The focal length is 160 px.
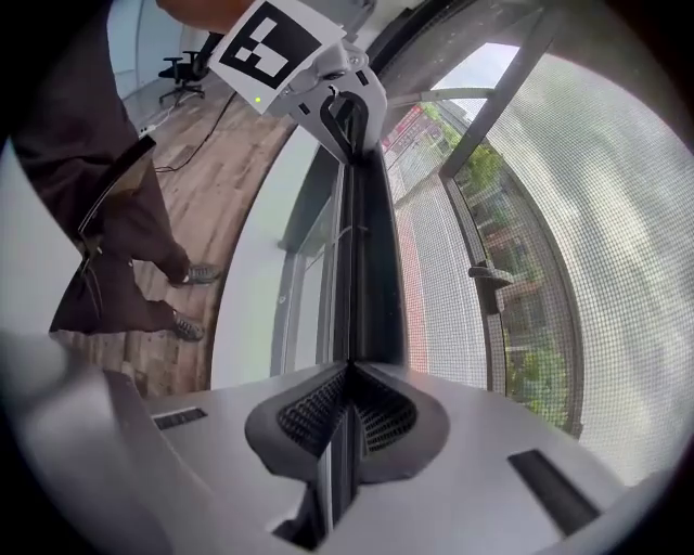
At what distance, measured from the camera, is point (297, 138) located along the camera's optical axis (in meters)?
1.39

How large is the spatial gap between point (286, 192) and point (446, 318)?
131.6cm

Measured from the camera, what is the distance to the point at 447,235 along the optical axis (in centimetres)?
37.3

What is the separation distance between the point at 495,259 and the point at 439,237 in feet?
0.48

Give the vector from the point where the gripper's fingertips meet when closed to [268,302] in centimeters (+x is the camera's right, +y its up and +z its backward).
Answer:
(-46.8, -7.2, -79.5)

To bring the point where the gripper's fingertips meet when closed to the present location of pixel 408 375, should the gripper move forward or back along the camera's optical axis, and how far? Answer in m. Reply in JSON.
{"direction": "back", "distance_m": 0.030}

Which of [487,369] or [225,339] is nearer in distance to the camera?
[487,369]

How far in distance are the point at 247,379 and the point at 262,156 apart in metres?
1.78

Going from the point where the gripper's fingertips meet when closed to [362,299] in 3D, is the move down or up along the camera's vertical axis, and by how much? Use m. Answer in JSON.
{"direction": "up", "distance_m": 0.039}

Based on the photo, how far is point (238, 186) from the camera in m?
1.02

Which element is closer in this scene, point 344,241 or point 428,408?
point 428,408

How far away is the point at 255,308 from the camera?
0.86 meters

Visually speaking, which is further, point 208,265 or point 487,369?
point 208,265

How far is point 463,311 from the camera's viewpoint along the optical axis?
30.3 centimetres

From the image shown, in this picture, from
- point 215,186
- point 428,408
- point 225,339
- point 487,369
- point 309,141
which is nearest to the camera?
point 428,408

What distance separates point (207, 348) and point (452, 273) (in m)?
1.17

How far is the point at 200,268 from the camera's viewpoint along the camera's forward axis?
76.1cm

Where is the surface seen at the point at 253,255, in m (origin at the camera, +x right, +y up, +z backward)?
(-0.590, 0.164, -0.917)

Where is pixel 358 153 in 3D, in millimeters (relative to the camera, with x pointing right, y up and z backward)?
(11, 148, -160)

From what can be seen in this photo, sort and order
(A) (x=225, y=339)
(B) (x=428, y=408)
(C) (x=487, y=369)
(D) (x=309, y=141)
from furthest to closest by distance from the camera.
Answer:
(D) (x=309, y=141) → (A) (x=225, y=339) → (C) (x=487, y=369) → (B) (x=428, y=408)

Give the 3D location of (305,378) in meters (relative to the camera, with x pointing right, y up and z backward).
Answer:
(-0.022, -0.050, -0.075)

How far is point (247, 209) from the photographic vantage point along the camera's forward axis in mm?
1026

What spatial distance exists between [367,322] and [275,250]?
101.8cm

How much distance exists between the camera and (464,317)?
29.9 cm

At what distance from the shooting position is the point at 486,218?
30.1 cm

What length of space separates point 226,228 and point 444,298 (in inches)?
49.82

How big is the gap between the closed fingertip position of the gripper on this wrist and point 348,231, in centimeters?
10.7
